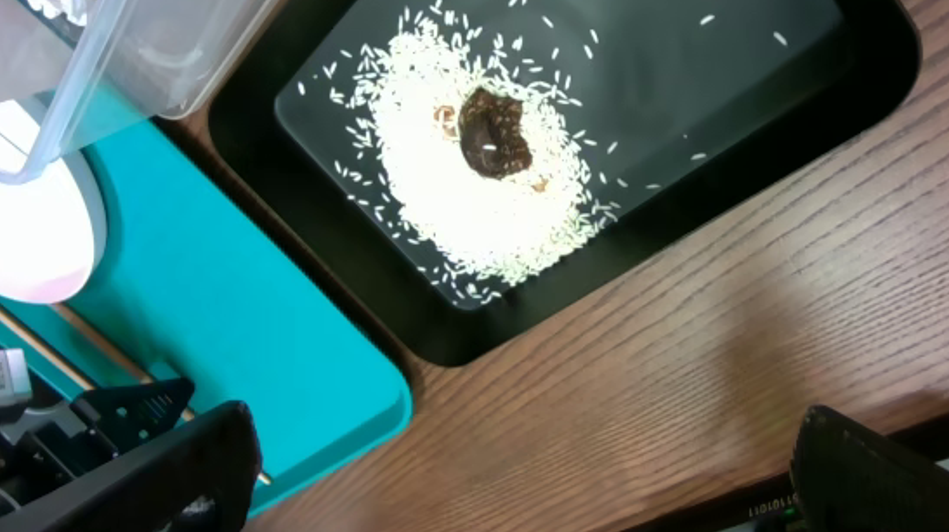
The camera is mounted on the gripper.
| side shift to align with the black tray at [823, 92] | 127 millimetres to the right |
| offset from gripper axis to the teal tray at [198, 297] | 231 millimetres to the left, 137 millimetres down |
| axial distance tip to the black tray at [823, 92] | 169 millimetres |
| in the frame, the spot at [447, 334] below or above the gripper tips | above |
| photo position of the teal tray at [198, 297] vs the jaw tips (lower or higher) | higher |
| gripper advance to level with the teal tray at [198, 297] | 266 millimetres |
